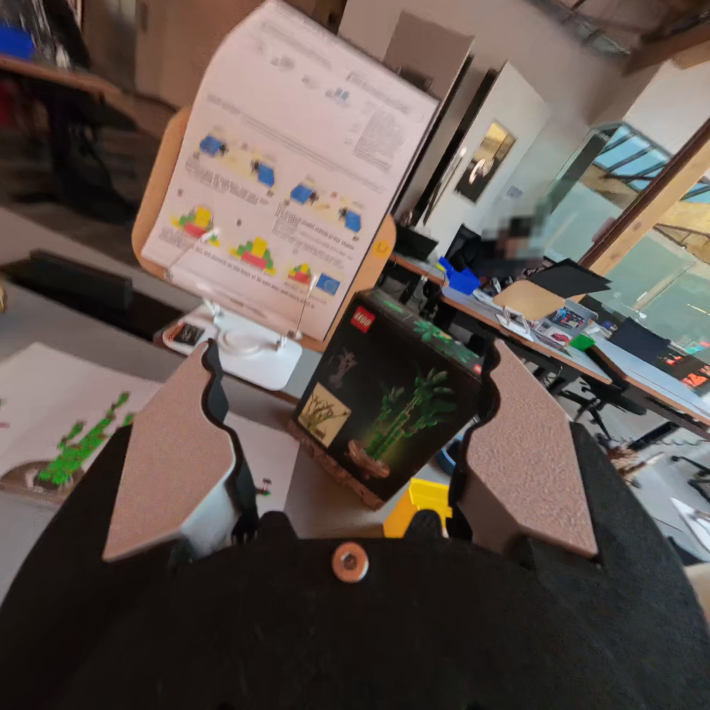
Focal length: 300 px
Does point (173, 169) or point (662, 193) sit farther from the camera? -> Point (662, 193), it's more distant.
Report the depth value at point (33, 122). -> It's roughly 2.45 metres from the lens.
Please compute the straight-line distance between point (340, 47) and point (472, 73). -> Just about 4.20 metres.
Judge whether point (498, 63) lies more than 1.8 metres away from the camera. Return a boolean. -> true
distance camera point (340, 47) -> Somewhere near 0.43 metres.
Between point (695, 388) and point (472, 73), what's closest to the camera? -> It's point (472, 73).
